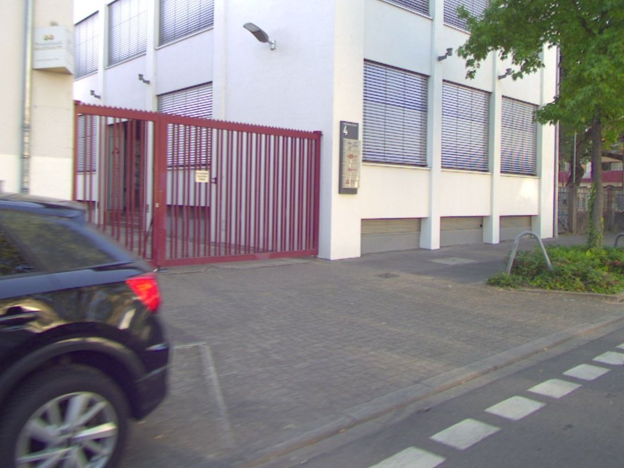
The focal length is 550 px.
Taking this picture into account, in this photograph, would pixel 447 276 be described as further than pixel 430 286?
Yes

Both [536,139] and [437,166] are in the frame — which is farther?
[536,139]

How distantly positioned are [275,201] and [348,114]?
8.78ft

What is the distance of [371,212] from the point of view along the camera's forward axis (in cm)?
1286

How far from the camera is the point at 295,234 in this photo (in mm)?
12640

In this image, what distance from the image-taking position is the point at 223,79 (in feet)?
47.0

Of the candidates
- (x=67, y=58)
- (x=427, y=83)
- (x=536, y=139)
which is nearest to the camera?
(x=67, y=58)

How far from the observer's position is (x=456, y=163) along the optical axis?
15.4m

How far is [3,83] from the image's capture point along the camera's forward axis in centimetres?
711

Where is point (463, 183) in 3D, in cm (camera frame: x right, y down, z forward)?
(410, -135, 1553)

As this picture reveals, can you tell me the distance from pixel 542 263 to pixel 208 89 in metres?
9.55

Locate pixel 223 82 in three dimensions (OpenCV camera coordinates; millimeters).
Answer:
(-2330, -3861, 14315)

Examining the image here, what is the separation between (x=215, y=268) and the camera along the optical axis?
9.82 meters

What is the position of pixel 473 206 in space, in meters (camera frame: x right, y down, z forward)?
(4.48, -0.75, 15.96)

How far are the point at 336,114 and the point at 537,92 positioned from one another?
9.73 metres

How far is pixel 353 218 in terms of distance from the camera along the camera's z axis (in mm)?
12290

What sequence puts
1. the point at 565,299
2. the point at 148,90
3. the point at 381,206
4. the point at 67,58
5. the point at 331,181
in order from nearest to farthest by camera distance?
the point at 67,58
the point at 565,299
the point at 331,181
the point at 381,206
the point at 148,90

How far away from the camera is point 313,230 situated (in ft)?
40.3

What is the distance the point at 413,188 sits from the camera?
14.0 meters

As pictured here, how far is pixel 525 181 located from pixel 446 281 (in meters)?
9.90

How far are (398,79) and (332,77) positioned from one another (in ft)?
7.90

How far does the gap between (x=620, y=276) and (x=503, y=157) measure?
8294 mm

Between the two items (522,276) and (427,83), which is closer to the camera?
(522,276)
